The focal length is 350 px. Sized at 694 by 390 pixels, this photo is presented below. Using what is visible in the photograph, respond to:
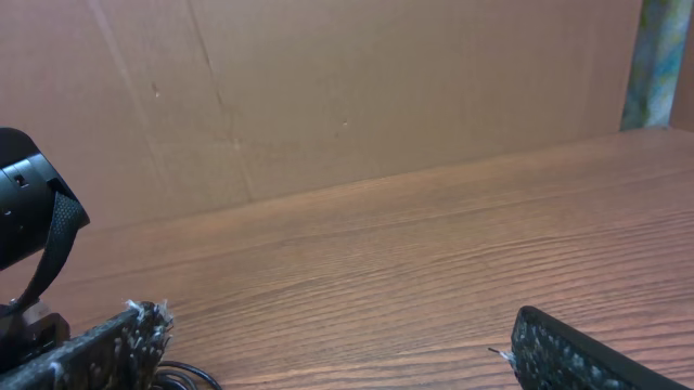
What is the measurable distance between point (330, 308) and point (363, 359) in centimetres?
7.4

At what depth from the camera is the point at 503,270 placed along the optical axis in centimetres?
36.1

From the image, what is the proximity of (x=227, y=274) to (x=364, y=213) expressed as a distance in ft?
0.687

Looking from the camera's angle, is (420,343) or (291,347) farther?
(291,347)

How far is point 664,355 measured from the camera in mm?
251

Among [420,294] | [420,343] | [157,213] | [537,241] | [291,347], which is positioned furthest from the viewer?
[157,213]

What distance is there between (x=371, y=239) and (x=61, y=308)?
0.419m

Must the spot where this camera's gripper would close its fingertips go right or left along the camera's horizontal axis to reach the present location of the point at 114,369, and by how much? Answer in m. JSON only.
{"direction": "left", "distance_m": 0.050}

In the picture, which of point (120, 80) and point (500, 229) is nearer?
point (500, 229)

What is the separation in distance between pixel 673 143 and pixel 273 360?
64.9 cm

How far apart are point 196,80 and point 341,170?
0.278 meters

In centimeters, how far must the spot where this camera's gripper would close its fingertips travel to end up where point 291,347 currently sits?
26.1

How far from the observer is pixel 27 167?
178 mm

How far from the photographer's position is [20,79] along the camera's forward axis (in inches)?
21.67

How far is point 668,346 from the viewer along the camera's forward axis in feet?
0.843

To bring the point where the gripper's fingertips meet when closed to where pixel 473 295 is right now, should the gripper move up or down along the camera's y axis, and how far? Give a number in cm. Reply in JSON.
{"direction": "down", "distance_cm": 6.4}

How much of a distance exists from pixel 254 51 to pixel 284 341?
1.400ft

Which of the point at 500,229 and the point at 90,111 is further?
the point at 90,111

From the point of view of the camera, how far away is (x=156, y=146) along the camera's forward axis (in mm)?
604

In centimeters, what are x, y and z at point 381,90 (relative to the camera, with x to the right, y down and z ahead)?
(6.1, -16.8, 57.4)

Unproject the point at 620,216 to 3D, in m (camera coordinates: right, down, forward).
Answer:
(0.319, 0.026, 0.402)

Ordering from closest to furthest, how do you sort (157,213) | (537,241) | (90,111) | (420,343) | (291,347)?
(420,343)
(291,347)
(537,241)
(90,111)
(157,213)

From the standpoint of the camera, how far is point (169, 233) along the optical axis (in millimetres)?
597

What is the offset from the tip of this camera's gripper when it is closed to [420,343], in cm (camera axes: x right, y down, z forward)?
(6.6, 9.5, 20.6)

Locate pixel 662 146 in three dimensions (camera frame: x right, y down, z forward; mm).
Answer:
(486, -71, 533)

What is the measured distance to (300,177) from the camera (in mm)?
635

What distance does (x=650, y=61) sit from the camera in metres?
0.565
